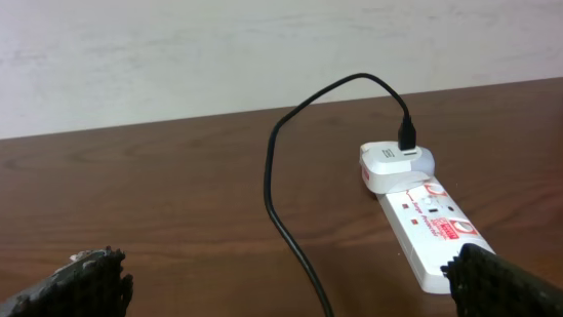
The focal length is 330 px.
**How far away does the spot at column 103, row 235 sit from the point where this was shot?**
37.1 centimetres.

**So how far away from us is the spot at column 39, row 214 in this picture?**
42.0 centimetres.

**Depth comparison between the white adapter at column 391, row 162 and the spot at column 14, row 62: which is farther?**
The spot at column 14, row 62.

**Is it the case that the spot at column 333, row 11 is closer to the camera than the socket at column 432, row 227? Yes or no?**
No.

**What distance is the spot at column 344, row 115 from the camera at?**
55.8 centimetres.

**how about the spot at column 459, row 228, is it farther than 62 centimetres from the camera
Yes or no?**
No.

